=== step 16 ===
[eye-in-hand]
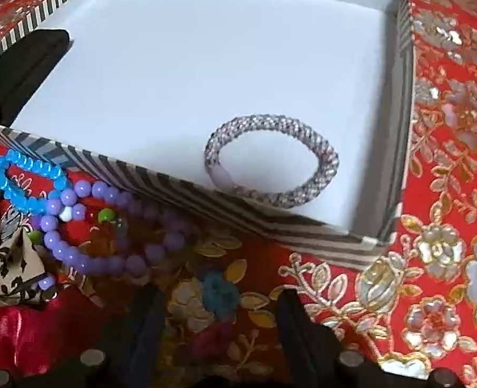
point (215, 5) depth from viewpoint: 10 inches
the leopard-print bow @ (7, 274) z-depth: 5 inches
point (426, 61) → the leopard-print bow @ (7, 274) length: 12 inches
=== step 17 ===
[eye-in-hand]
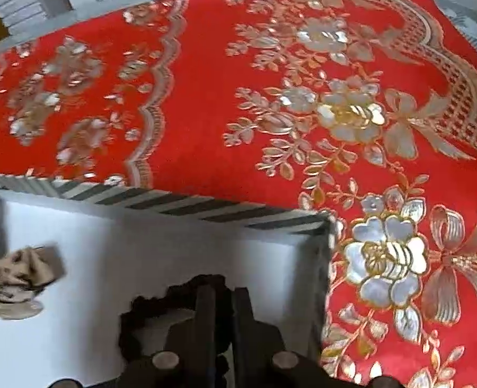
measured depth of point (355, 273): 6 inches
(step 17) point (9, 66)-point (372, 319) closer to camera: Point (372, 319)
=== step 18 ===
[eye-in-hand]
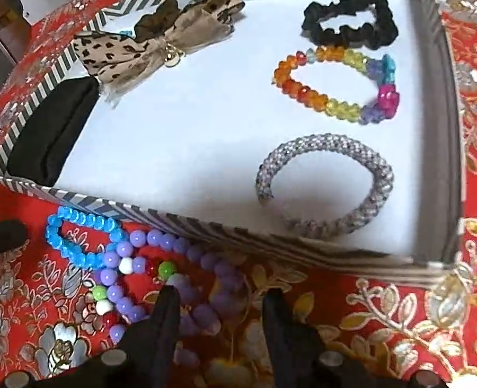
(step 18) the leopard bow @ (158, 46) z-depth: 10 inches
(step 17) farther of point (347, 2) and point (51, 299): Point (347, 2)
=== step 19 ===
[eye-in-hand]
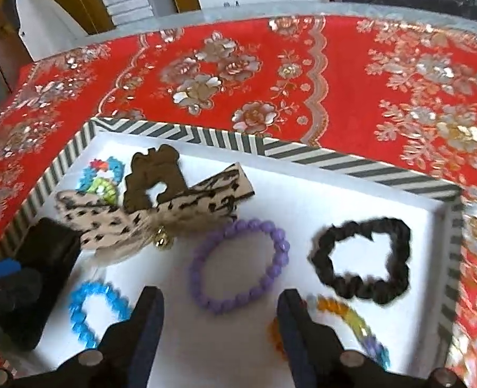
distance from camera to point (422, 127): 10 inches
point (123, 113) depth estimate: 14 inches
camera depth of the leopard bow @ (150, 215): 9 inches
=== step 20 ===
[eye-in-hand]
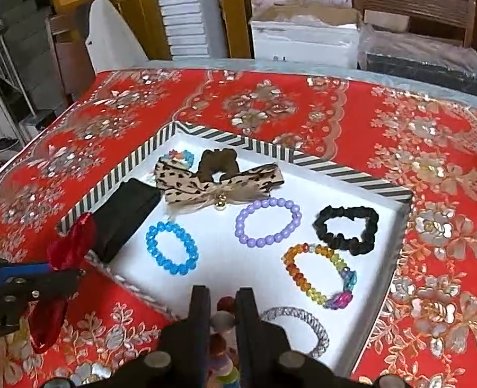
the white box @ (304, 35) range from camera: 27 inches
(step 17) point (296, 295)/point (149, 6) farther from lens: Point (149, 6)
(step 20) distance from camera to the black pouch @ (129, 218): 14 inches
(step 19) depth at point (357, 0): 18 inches
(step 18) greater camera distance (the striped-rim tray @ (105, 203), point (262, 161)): Point (262, 161)
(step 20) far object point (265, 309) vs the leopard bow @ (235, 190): The leopard bow @ (235, 190)
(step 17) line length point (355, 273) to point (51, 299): 7 inches
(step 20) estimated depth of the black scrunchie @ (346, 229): 13 inches
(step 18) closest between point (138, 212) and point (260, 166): Point (138, 212)
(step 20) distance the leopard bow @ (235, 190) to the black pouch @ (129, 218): 5 inches
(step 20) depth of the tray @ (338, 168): 14 inches
